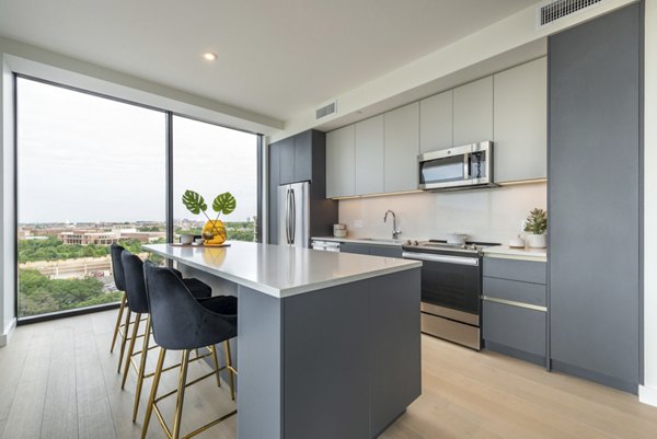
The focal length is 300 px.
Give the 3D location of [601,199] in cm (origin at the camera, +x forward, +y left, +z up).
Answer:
(198, -183, 13)

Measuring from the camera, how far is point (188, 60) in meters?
3.09

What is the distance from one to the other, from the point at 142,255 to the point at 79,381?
7.49ft

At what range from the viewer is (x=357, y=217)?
4.51 metres

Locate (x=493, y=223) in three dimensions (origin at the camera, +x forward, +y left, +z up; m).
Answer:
(3.03, -1.68, -0.04)

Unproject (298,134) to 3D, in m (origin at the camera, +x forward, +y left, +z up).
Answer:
(4.72, 0.48, 1.36)

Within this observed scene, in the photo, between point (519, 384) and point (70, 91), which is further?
point (70, 91)

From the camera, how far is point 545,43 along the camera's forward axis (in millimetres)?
2277

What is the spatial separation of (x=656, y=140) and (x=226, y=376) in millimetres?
3155

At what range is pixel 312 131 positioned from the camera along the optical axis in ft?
14.7

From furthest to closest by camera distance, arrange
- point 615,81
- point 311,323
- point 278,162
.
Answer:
1. point 278,162
2. point 615,81
3. point 311,323

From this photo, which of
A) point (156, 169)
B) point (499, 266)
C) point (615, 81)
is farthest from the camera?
point (156, 169)

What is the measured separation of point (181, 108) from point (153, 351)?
10.1 feet

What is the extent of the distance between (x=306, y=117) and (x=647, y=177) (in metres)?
3.86

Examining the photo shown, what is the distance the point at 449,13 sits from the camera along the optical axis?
2361mm

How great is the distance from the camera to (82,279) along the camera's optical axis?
362 cm

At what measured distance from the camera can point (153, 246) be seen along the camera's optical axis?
2.62m

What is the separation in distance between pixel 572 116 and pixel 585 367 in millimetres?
1760

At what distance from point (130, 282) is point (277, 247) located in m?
1.10

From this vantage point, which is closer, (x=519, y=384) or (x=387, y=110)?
(x=519, y=384)

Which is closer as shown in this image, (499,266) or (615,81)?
(615,81)

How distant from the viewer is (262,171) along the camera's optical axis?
5.37m

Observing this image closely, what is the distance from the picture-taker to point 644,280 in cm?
183
